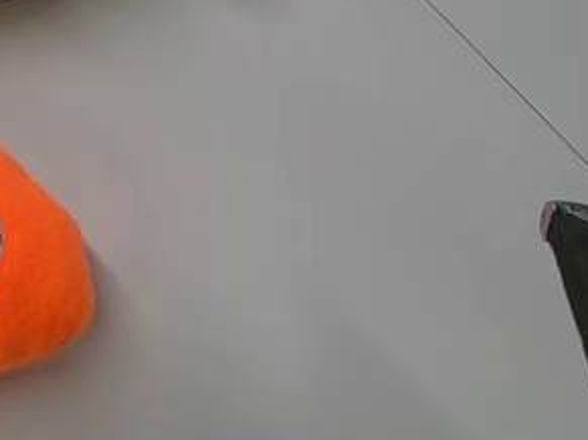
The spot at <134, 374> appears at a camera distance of 20.3 centimeters.
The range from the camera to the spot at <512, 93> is 29.8 centimeters.
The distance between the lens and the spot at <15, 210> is 17.0 centimeters.
